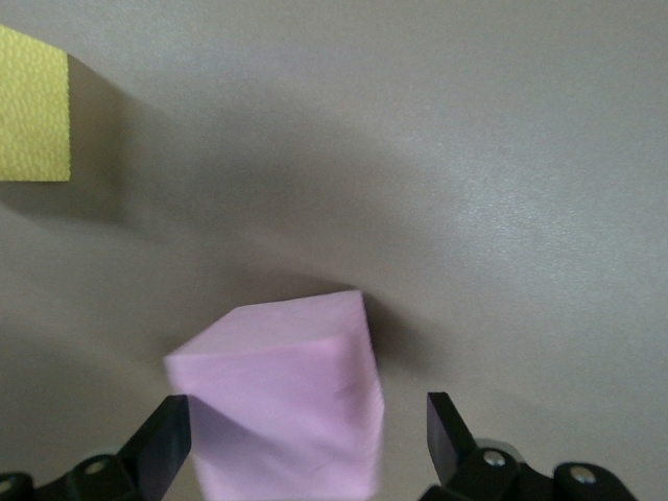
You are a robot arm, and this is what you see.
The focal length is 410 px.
(1) From the camera's viewpoint, would 'go left of the yellow block at (33, 67)' be a good hint for finding the purple block at (279, 378)?
A: yes B: no
Solution: B
(2) If the purple block at (279, 378) were pushed sideways until it fit snugly against the yellow block at (33, 67), which way would it travel in the photo, right or left?
A: left B: right
Solution: A
